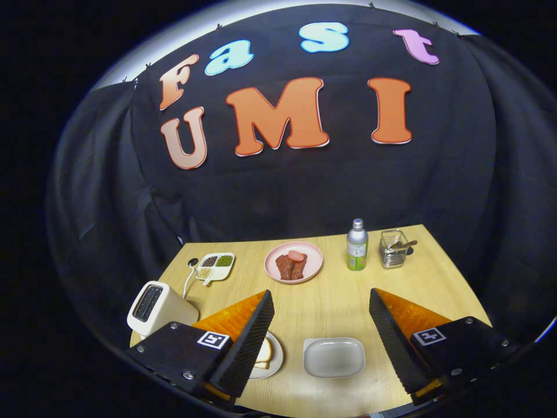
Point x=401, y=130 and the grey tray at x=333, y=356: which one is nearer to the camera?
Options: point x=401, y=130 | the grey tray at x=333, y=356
the grey tray at x=333, y=356

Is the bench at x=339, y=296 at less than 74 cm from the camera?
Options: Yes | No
Yes

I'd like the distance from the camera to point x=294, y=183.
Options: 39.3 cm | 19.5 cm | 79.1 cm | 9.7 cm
79.1 cm

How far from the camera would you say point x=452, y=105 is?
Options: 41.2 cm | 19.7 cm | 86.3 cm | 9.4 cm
41.2 cm

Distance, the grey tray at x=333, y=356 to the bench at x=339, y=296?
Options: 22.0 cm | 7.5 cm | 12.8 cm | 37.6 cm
22.0 cm

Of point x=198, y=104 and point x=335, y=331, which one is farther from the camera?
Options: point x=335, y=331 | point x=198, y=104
point x=198, y=104

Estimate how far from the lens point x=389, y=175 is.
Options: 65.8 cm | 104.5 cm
65.8 cm

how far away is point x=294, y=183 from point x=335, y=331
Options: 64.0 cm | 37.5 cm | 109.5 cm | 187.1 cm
64.0 cm

